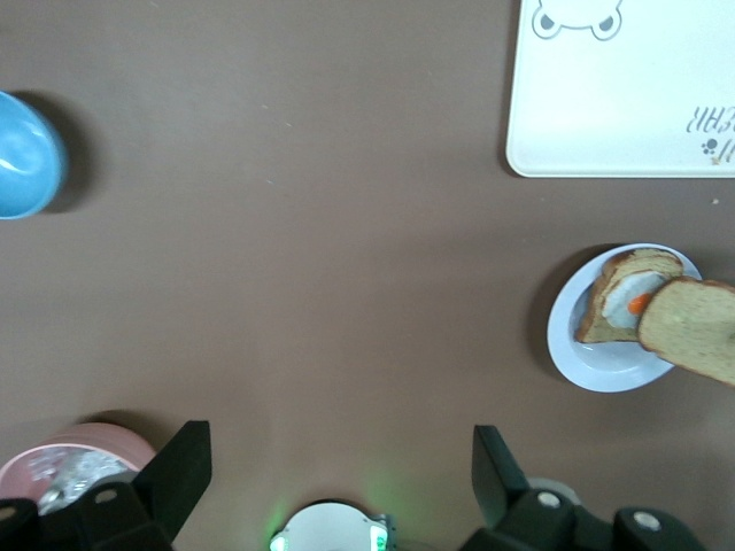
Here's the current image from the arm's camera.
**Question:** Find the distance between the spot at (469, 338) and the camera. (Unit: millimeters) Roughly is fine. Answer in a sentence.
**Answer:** The range from the camera to the spot at (469, 338) is 627 mm.

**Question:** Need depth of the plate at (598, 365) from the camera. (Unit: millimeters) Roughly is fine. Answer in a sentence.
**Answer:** The plate at (598, 365) appears at a camera distance of 631 mm.

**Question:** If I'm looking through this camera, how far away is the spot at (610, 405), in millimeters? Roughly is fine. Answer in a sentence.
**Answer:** The range from the camera to the spot at (610, 405) is 684 mm.

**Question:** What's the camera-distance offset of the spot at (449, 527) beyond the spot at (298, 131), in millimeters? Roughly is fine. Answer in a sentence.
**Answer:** Behind the spot at (298, 131), at a greater camera distance, sits the spot at (449, 527), by 221 mm.

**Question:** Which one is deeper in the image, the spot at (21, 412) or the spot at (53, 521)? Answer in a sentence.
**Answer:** Of the pair the spot at (53, 521) and the spot at (21, 412), the one farther out is the spot at (21, 412).

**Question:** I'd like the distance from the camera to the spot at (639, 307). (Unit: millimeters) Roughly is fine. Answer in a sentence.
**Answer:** Relative to the camera, the spot at (639, 307) sits at a depth of 576 mm.

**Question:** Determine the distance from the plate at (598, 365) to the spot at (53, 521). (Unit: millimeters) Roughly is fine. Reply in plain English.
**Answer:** Straight-line distance, the plate at (598, 365) to the spot at (53, 521): 665 mm.

